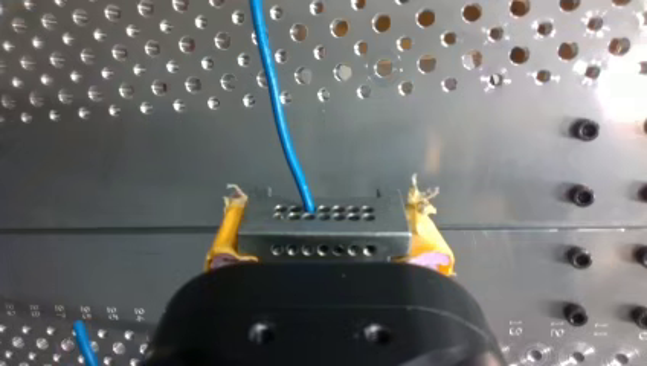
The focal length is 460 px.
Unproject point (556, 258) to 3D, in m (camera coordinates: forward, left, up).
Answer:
(0.225, -0.114, -0.034)

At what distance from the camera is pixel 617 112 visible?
0.203 metres

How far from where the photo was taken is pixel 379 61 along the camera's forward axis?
22.0 cm

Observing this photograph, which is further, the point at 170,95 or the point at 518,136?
the point at 170,95

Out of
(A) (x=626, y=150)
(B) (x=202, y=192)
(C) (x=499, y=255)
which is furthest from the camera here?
(B) (x=202, y=192)

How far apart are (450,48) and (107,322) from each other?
0.263 m

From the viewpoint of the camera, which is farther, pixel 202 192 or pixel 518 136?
pixel 202 192

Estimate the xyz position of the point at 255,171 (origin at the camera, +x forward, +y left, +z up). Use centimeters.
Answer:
(24.8, 3.6, 0.9)

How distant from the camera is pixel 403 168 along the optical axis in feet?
0.755

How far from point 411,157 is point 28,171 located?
23.0cm

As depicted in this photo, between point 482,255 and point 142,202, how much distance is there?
0.630ft

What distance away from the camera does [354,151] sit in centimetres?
23.4

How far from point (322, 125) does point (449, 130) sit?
0.063 m

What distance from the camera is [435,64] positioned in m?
0.215

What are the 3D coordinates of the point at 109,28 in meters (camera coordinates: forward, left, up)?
(0.245, 0.114, 0.086)

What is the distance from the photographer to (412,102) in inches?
8.72

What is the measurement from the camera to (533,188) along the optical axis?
8.62 inches

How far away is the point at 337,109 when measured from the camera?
0.230 m

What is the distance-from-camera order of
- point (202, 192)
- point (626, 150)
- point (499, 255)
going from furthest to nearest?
point (202, 192) → point (499, 255) → point (626, 150)

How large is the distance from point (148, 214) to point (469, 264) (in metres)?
0.182

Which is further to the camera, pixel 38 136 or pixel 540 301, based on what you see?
pixel 38 136

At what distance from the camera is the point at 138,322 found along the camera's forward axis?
0.291 metres

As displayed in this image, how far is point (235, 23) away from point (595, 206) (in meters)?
0.195
